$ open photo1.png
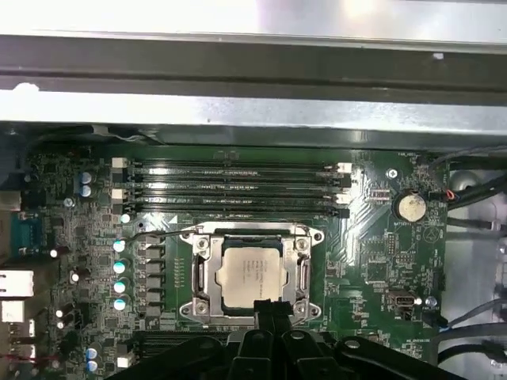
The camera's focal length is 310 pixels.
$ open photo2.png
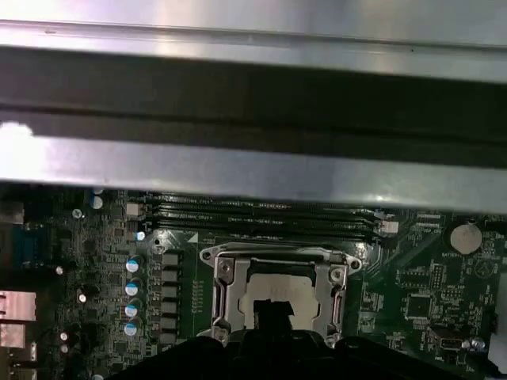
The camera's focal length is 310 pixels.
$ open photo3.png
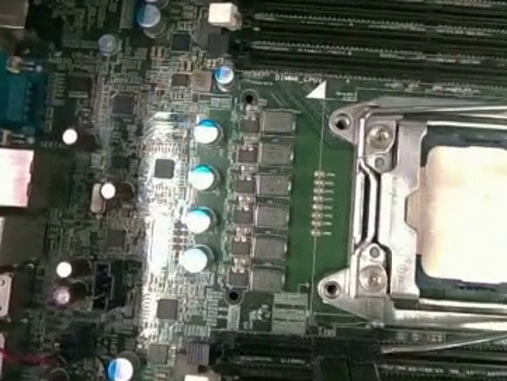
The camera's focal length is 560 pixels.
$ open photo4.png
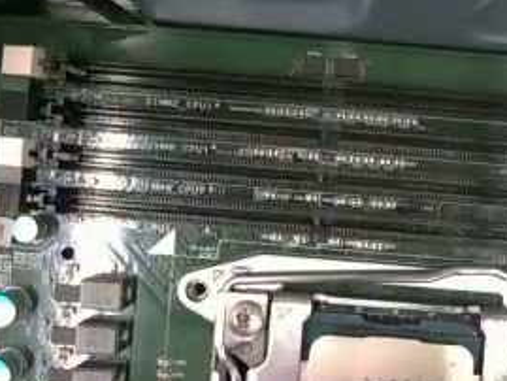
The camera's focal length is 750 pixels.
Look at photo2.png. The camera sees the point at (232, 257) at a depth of 19.8 cm.
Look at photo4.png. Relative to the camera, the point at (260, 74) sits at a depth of 18.1 cm.
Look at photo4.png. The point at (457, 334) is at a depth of 17.5 cm.
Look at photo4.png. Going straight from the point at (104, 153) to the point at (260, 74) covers 4.2 cm.
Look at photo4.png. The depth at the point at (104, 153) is 18.3 cm.
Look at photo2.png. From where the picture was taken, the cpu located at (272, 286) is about 19.5 cm away.
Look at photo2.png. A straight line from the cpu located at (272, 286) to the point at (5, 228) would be 16.2 cm long.
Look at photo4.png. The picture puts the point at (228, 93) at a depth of 18.2 cm.
